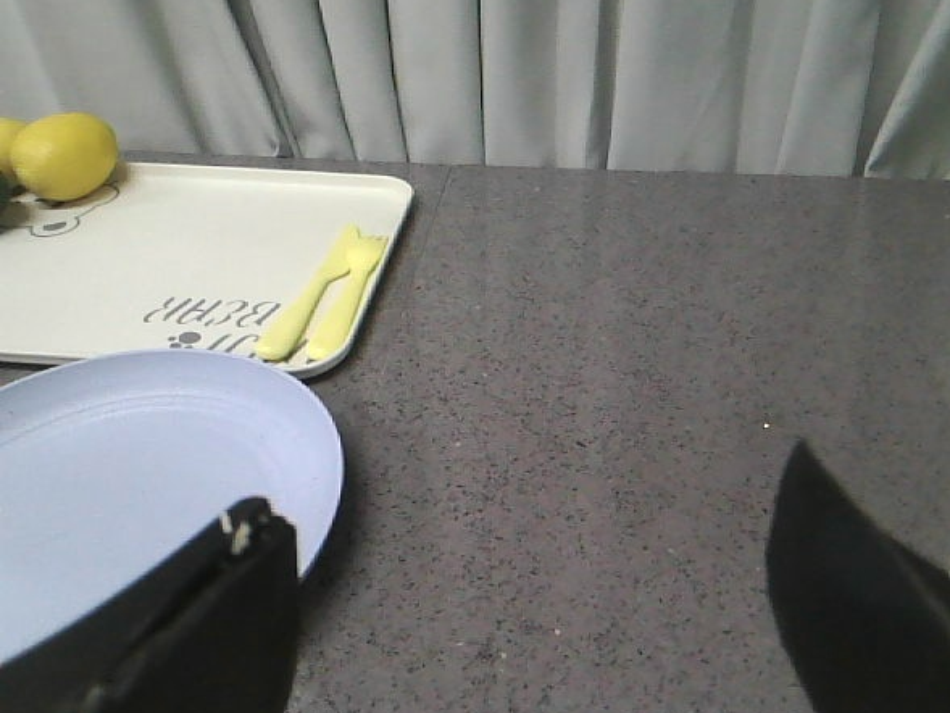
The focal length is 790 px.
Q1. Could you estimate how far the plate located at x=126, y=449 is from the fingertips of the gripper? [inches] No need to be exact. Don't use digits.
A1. Fifteen inches.

